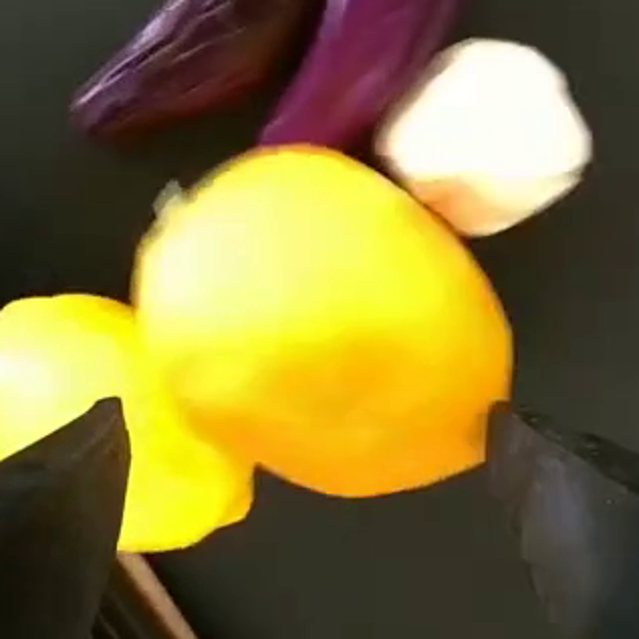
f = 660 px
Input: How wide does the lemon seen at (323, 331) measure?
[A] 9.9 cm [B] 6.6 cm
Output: B
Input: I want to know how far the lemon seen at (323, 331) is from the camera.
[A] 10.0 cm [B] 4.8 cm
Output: A
